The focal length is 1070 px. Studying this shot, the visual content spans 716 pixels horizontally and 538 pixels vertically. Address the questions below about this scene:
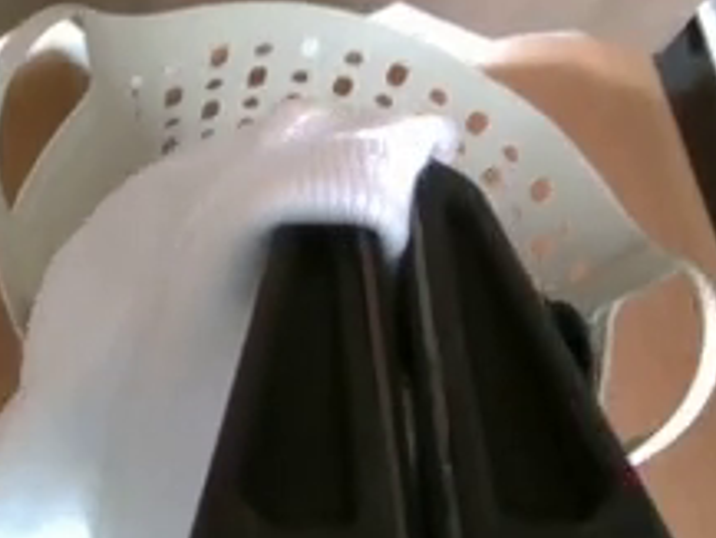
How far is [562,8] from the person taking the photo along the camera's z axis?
116.4 cm

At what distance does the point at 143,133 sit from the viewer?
799 millimetres

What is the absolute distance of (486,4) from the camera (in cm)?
113.9

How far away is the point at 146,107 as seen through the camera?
0.779 meters

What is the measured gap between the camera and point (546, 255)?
0.821m

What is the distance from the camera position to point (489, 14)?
1.154m

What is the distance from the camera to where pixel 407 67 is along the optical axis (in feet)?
2.667
